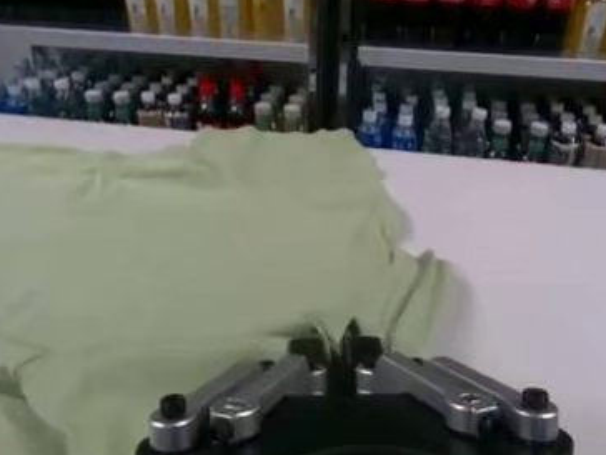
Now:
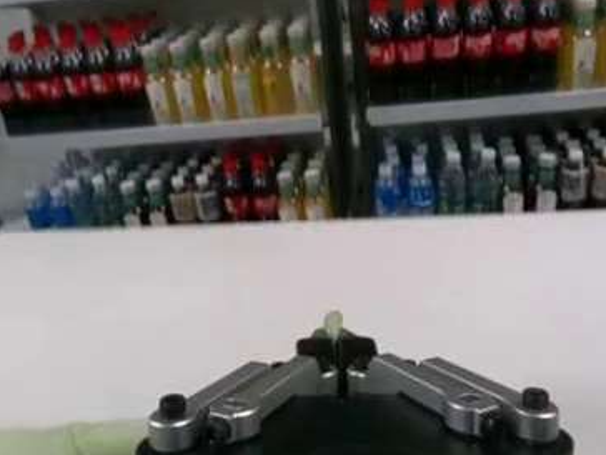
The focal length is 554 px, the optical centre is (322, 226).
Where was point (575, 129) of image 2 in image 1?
[571, 103]
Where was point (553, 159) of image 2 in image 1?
[545, 129]
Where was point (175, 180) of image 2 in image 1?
[145, 96]
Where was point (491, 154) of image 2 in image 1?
[482, 114]
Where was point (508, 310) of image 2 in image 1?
[488, 258]
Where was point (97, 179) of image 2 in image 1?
[61, 82]
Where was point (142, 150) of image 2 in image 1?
[114, 60]
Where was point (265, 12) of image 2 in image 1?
out of view
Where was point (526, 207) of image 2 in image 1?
hidden
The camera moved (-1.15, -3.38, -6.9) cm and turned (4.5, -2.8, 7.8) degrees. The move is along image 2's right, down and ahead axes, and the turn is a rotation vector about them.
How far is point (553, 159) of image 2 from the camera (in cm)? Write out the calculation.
In image 1: (545, 129)
Lens distortion: small
Corrected for the turn = (545, 129) rotated by (-4.5, 2.8, -7.8) degrees = (561, 140)
Disparity in y = 140 − 159 = -19 px
Pixels from centre = 140 − 226 = -86 px
Depth = (focal length × move down − pixels from centre × move ahead) / disparity = (554 × (-3.38) − (-86) × (-6.9)) / (-19) = (-1872.52 − 593.4) / (-19) = -2465.92 / (-19) = 129.8 cm
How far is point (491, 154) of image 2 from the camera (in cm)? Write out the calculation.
In image 1: (482, 114)
Lens distortion: small
Corrected for the turn = (482, 114) rotated by (-4.5, 2.8, -7.8) degrees = (495, 135)
Disparity in y = 135 − 154 = -19 px
Pixels from centre = 135 − 226 = -91 px
Depth = (focal length × move down − pixels from centre × move ahead) / disparity = (554 × (-3.38) − (-91) × (-6.9)) / (-19) = (-1872.52 − 627.9) / (-19) = -2500.42 / (-19) = 131.6 cm
